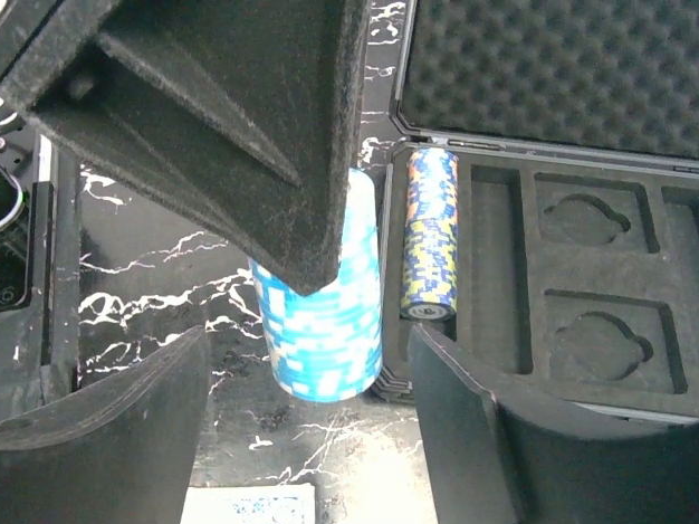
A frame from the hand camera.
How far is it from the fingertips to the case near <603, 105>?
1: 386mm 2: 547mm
1: 386mm
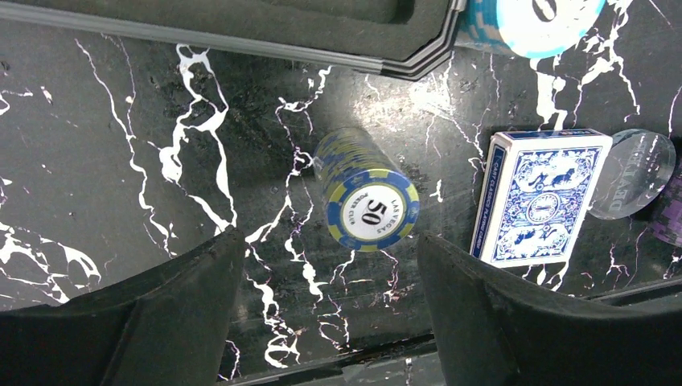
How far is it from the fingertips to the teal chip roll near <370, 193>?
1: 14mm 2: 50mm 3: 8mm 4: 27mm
4: 27mm
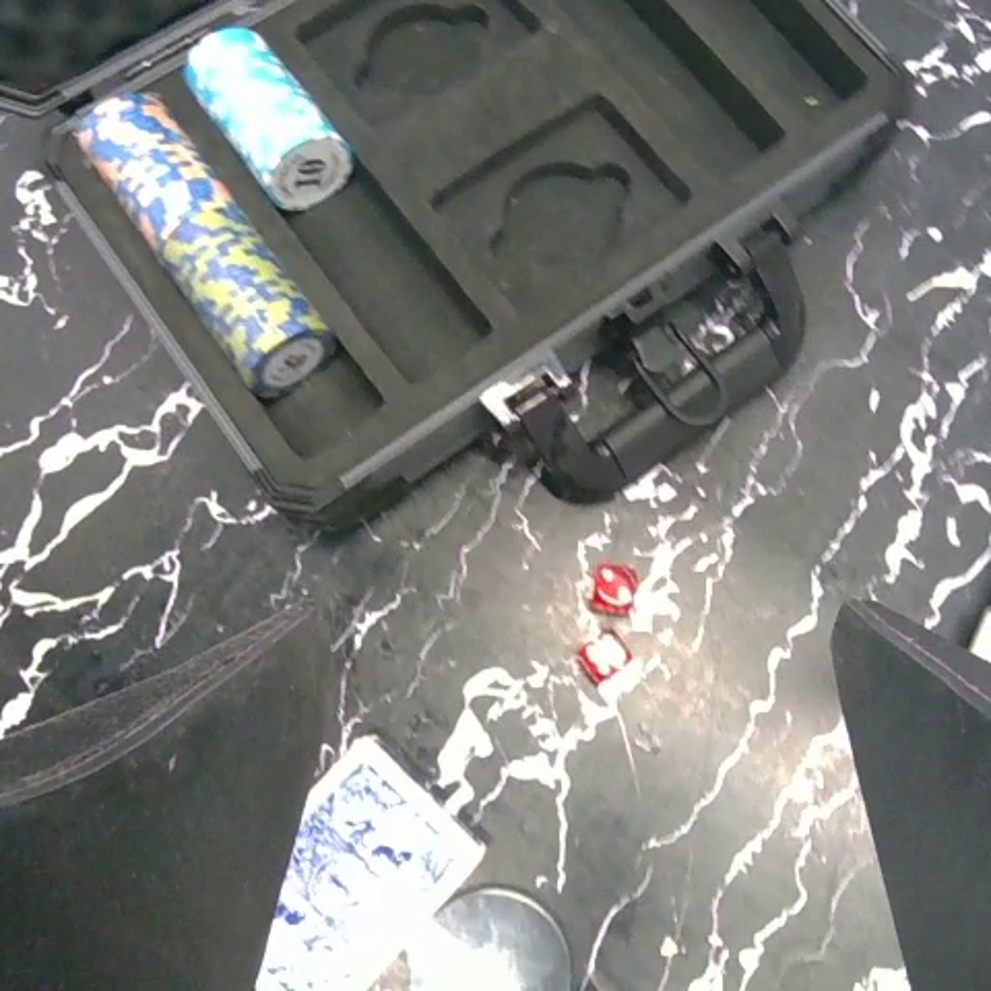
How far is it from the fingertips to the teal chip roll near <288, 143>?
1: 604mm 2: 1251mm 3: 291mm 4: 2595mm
3: 291mm
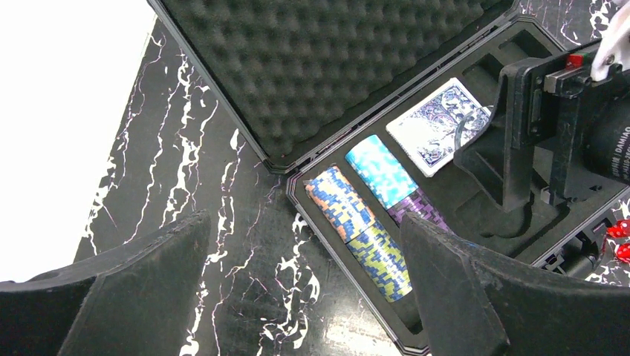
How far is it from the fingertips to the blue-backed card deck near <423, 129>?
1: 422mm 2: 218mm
2: 218mm
